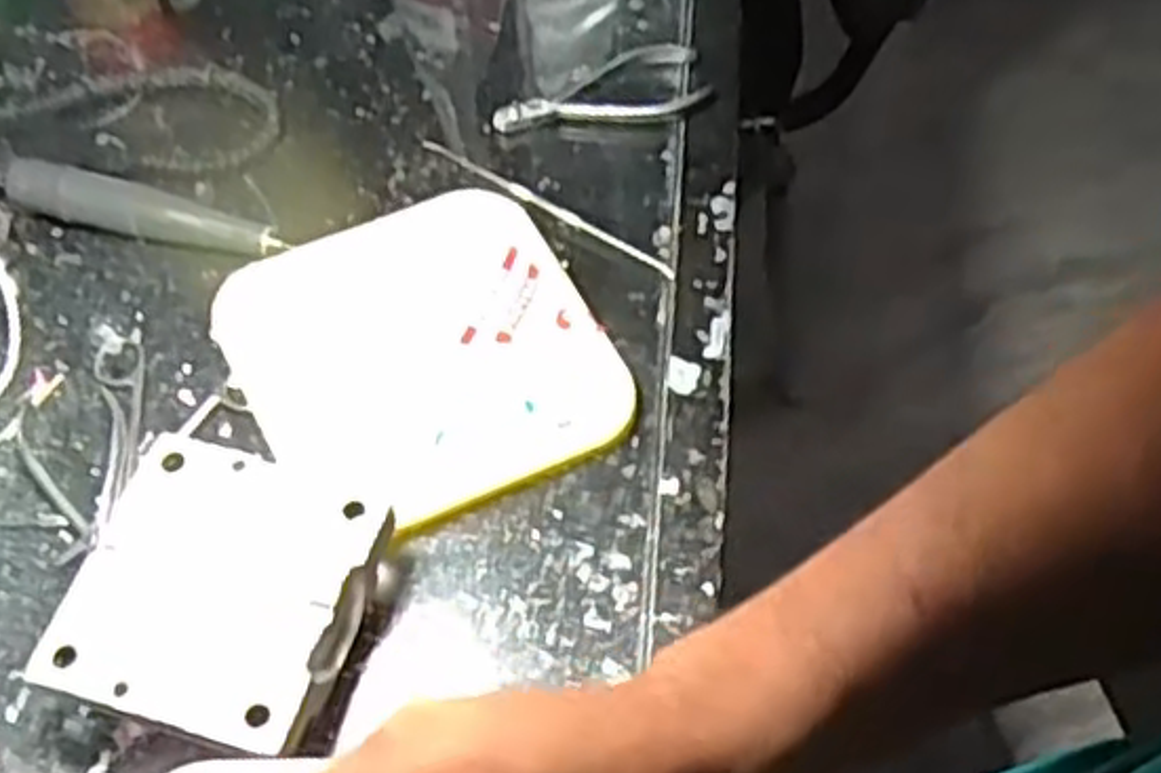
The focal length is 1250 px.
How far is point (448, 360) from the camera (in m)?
0.63
